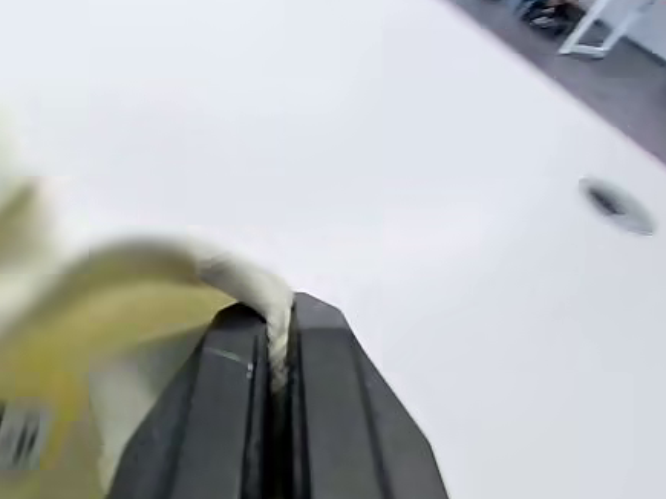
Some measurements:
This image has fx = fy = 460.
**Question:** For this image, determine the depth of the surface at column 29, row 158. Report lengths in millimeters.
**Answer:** About 182mm from the camera.

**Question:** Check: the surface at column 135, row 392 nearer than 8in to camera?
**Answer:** yes

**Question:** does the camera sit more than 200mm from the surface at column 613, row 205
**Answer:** yes

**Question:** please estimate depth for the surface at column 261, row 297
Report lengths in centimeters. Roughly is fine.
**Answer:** Looks like 8cm.

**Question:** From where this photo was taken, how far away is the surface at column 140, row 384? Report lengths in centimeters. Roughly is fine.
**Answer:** 9cm.

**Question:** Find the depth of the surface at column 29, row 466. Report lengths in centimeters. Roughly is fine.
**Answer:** Around 11cm.

